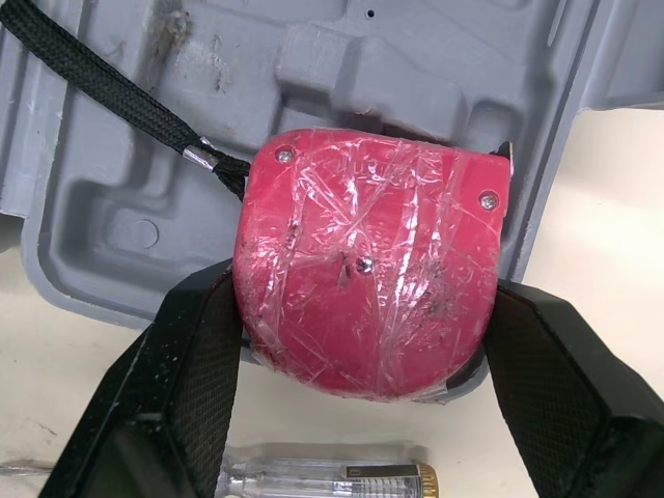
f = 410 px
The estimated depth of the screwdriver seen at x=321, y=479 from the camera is 12.5 cm.
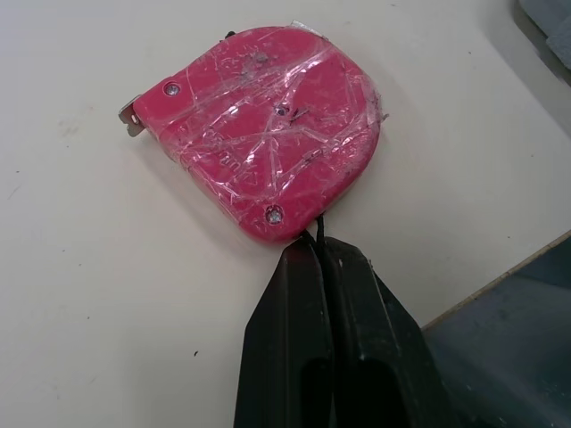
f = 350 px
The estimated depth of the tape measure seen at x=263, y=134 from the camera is 9.4 cm.
